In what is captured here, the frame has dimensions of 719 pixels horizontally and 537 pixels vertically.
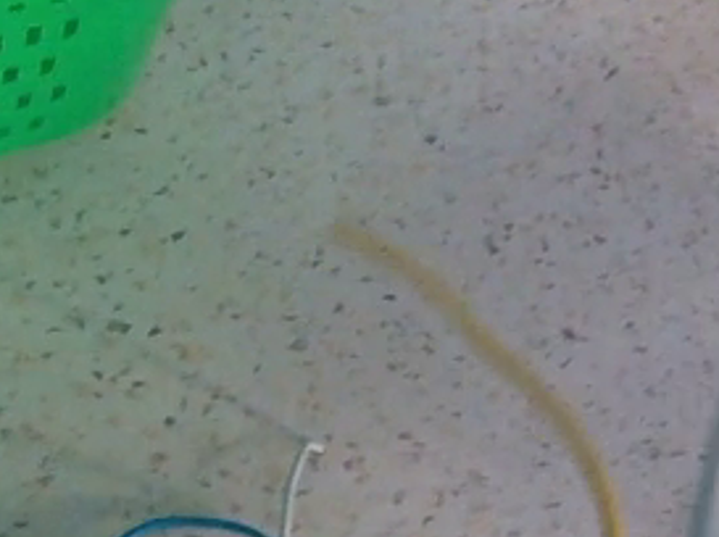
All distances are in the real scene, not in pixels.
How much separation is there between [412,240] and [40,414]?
100 millimetres

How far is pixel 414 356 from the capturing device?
0.25 m

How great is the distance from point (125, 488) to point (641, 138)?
0.19 metres

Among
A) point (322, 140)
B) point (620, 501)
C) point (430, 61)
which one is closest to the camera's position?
point (620, 501)

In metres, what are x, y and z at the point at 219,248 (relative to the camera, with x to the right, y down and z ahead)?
(-0.032, -0.004, 0.253)

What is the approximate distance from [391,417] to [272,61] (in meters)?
0.11

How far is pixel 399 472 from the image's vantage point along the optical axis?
9.17 inches

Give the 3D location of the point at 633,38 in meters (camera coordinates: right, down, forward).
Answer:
(0.091, -0.076, 0.336)

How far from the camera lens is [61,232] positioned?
24.6 centimetres

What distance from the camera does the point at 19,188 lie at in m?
0.25

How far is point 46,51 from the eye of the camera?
0.683 feet

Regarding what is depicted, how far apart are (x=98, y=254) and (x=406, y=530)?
0.09m

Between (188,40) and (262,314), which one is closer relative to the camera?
(262,314)

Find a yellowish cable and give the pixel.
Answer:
(572,433)

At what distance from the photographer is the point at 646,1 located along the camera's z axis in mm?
348

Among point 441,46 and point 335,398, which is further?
point 441,46

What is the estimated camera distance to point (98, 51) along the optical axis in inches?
8.60

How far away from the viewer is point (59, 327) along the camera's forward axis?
233 millimetres
